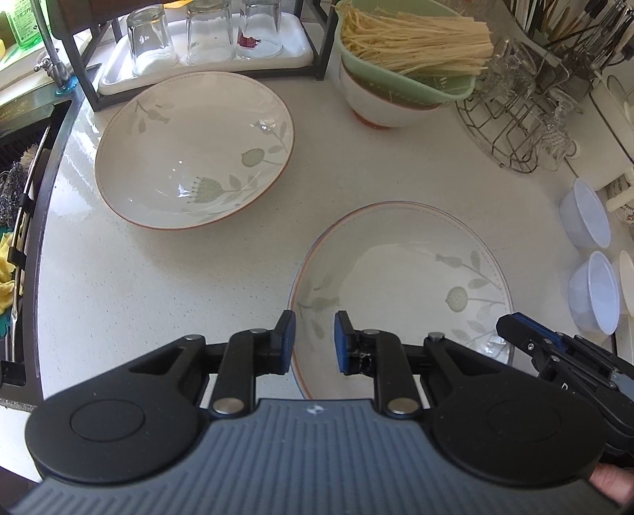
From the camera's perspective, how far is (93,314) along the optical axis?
0.617 feet

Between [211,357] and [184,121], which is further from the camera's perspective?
[184,121]

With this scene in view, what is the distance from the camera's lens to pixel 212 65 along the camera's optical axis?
0.276 meters

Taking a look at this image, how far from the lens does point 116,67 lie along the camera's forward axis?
0.267 metres

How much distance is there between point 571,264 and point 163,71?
1.948ft

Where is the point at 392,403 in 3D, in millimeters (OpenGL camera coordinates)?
(17, -36, -60)

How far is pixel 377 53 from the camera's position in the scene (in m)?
0.220

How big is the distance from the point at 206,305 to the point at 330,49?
295 mm

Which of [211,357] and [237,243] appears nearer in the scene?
[211,357]

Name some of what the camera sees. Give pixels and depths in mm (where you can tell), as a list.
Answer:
- sink [40, 201]
- wire glass rack [522, 118]
- floral bowl [400, 277]: 243 mm

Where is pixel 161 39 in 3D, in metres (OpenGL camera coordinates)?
(-0.195, 0.263, -0.264)

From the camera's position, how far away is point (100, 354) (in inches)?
7.02

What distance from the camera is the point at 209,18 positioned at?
0.252 m

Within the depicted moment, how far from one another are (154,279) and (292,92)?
0.808 feet

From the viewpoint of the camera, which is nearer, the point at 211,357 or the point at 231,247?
the point at 211,357

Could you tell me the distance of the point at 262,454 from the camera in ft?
0.147

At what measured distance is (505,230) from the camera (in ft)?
0.973

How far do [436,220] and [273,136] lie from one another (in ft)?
0.535
